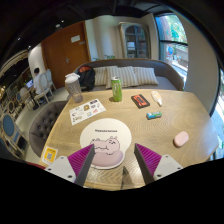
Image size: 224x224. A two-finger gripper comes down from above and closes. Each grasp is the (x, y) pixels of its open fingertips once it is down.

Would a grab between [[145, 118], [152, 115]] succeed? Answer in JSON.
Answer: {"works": false, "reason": "finger_hits_object"}

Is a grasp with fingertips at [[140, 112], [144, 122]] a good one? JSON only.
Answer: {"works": false, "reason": "misses"}

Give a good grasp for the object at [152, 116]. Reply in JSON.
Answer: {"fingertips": [[151, 122], [152, 111]]}

